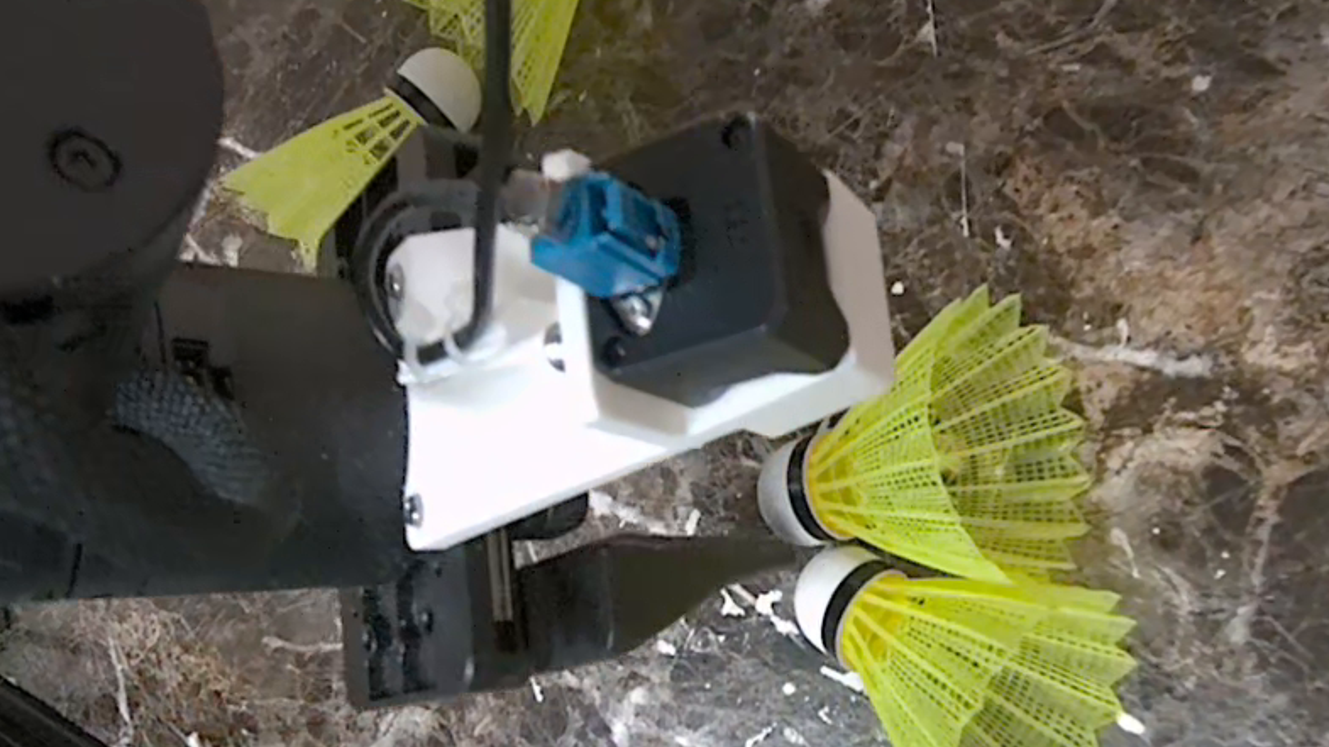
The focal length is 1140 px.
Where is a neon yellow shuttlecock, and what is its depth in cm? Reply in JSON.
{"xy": [991, 668], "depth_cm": 25.7}
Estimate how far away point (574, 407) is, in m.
0.17
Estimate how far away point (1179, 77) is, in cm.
27.3
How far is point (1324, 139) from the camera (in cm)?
25.8
